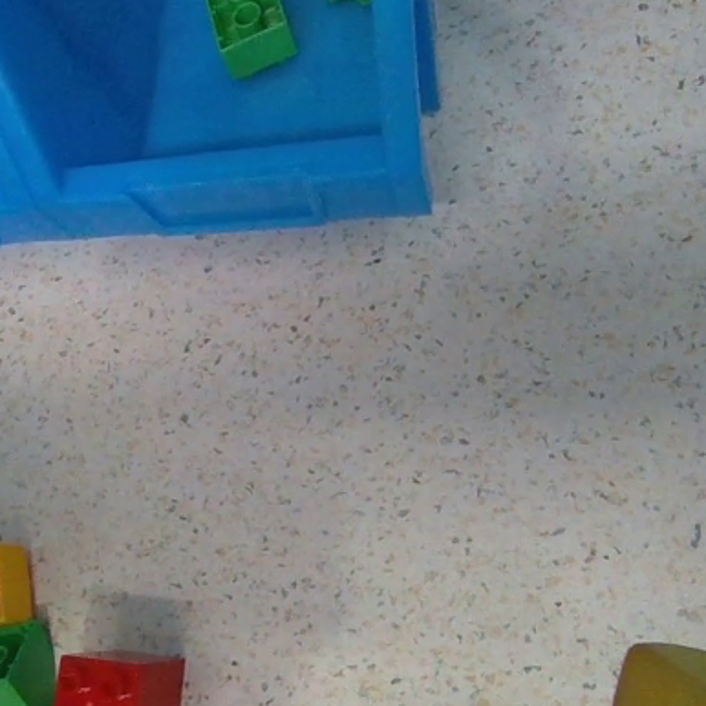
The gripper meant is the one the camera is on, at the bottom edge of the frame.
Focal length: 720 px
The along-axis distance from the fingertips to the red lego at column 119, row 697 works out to 10 centimeters.
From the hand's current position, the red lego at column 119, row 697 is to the left.
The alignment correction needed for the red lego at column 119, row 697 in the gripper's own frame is 5 centimeters to the left and 12 centimeters down.
